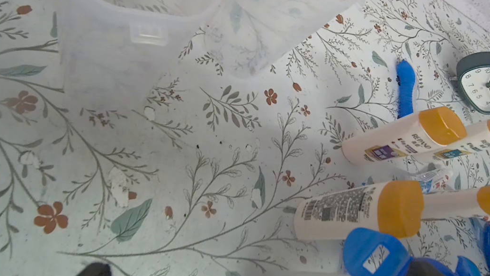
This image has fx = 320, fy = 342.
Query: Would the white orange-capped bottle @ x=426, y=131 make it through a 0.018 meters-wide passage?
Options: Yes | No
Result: No
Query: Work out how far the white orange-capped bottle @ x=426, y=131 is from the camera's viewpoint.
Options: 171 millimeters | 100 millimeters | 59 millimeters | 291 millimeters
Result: 291 millimeters
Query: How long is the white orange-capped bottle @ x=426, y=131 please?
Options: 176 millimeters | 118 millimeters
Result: 118 millimeters
